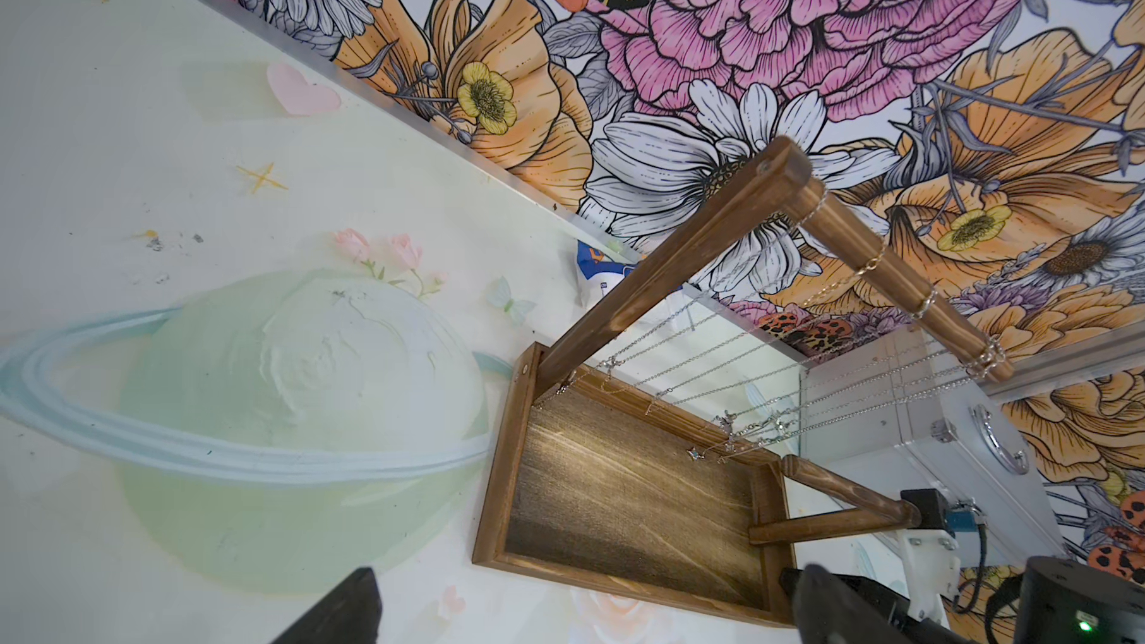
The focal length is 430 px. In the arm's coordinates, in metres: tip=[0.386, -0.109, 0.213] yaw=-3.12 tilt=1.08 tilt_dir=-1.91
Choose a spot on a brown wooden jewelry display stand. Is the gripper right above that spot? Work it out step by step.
Brown wooden jewelry display stand: pixel (604, 513)
Going straight down, the gripper lands at: (397, 599)
Error right in the image ≈ 0.147 m
Error up in the image ≈ 0.059 m
Image right, in the arm's axes = (cos(yaw), sin(yaw)) = (cos(-3.12), sin(-3.12)) = (-1.000, -0.022)
Image up, in the arm's axes = (-sin(yaw), cos(yaw)) = (0.022, -1.000)
Move = error right × image right + error up × image up = 0.147 × (-1.000, -0.022) + 0.059 × (0.022, -1.000) = (-0.146, -0.062) m
Goal = tip + move = (0.386, -0.109) + (-0.146, -0.062) = (0.240, -0.171) m
Distance to move = √((-0.146)² + (-0.062)²) = 0.159 m
Lined up (within 0.02 m)? 0.159 ≥ 0.02, so no
